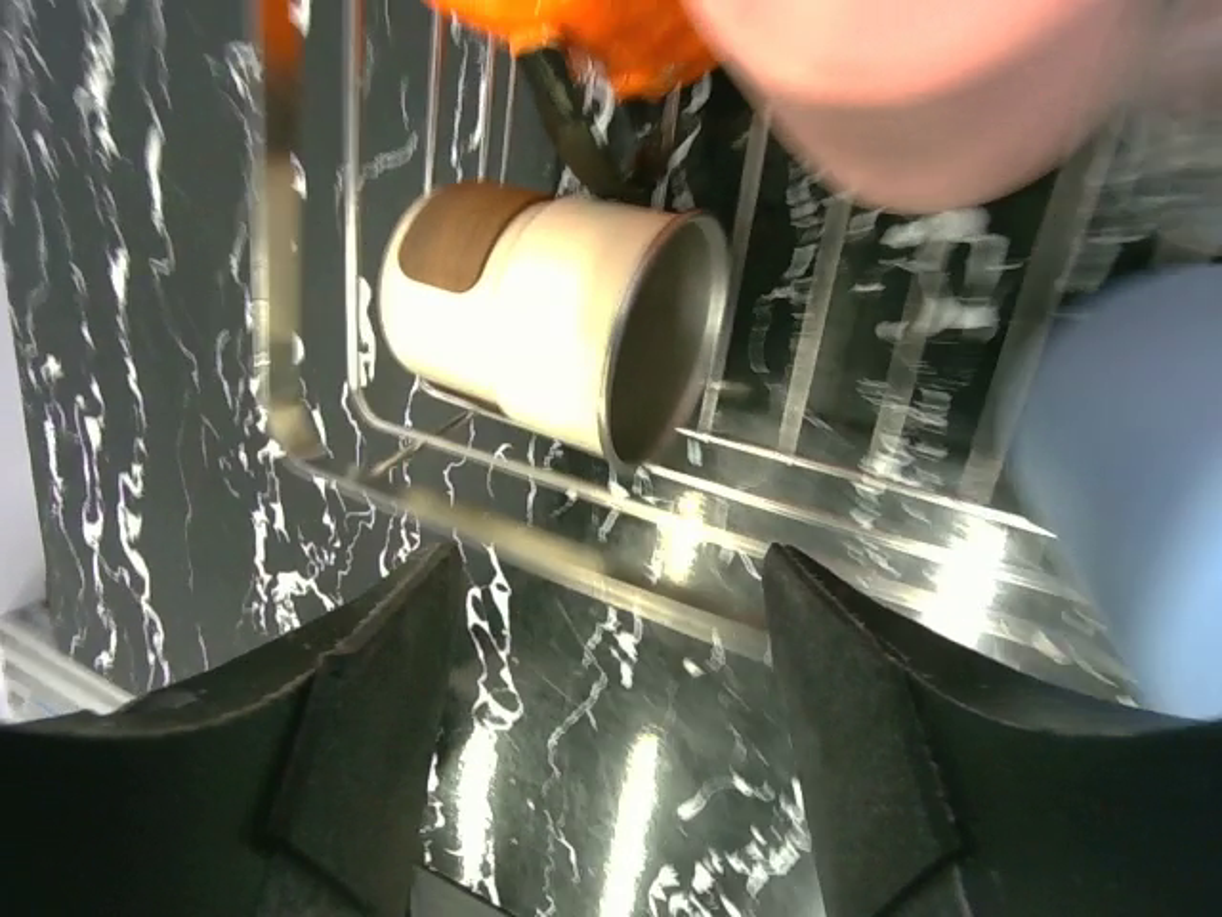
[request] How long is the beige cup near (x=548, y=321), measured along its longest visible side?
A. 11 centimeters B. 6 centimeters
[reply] A
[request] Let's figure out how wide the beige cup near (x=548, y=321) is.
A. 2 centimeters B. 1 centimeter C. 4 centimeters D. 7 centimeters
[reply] D
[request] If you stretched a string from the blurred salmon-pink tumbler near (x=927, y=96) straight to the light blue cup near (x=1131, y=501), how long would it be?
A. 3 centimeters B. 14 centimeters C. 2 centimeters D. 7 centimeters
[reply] D
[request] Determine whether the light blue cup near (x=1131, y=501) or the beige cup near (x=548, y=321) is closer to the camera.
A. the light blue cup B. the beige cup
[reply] A
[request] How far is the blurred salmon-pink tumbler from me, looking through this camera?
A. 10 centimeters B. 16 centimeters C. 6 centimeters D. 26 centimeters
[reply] A
